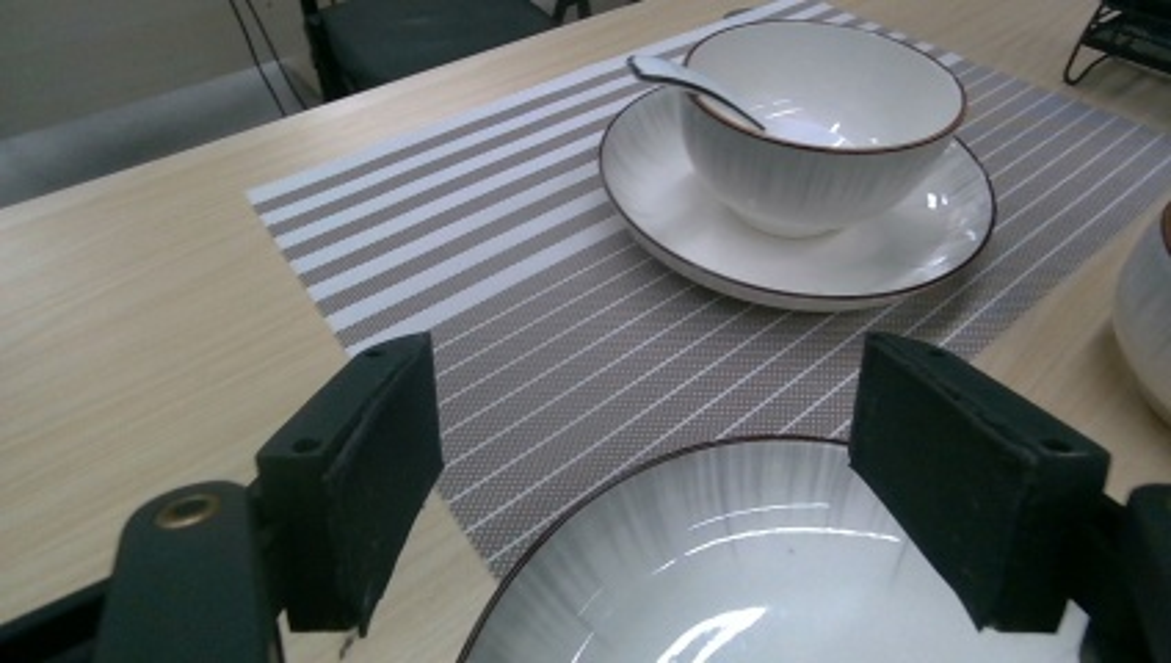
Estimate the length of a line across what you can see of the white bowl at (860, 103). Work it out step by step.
Physical size ≈ 10.2 cm
Edge pixels: (683, 129), (954, 129)
Apparent size = 954 - 683 = 271 px
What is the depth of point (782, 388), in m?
0.238
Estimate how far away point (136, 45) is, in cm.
115.7
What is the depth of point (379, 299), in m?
0.272
